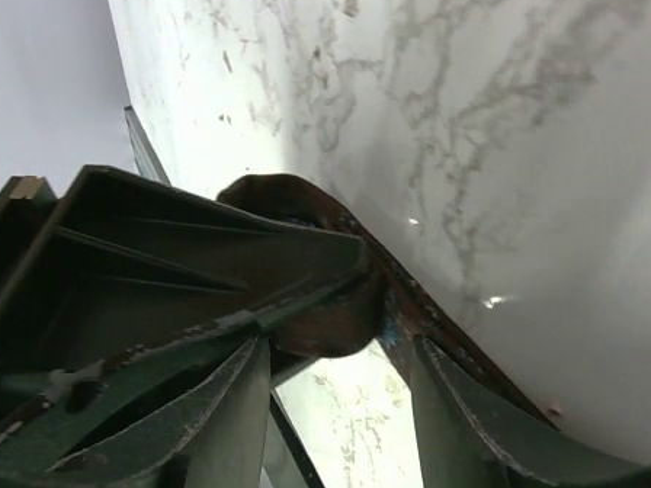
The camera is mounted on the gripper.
I want to know how far pixel (484, 355) is from pixel (369, 283). Give it in m. Use a full sentence. The distance separating pixel (484, 355) and pixel (369, 283) is roughly 0.039 metres.
I want to know how far pixel (369, 283) is from the camera. Give it in m. Use a full sentence. The depth at pixel (369, 283) is 0.163 metres.
What depth would a depth sensor at the camera report for pixel (503, 10)? Give it in m. Use a full sentence. Relative to the camera, pixel (503, 10) sits at a depth of 0.104 metres.
Say the depth of pixel (484, 355). Give it in m. Use a full sentence. From where the picture was taken, pixel (484, 355) is about 0.140 metres away.
checking depth order, pixel (518, 96) or pixel (404, 234) nearer the camera? Use a full sentence. Comparing how far pixel (518, 96) and pixel (404, 234) are from the camera, the nearer is pixel (518, 96).
how far pixel (404, 234) from pixel (455, 272)
Give it in m. Use a full sentence. Measured in 3D, the distance from pixel (404, 234) to pixel (455, 272) is 0.023 metres.
